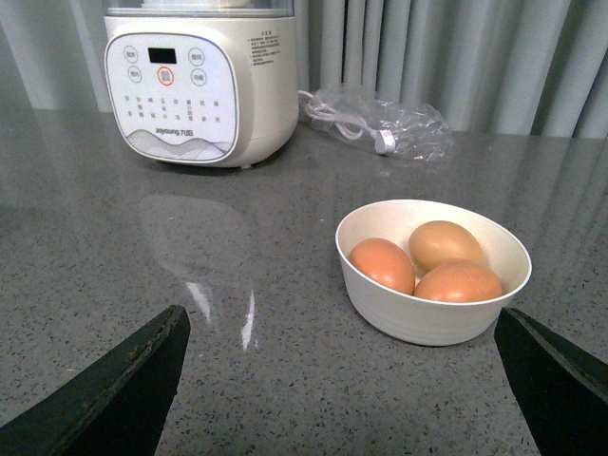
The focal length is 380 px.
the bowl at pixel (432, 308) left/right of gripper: Right
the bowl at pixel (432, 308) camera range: 19.5 cm
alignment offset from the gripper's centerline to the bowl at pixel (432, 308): 5.8 cm right, then 6.2 cm down
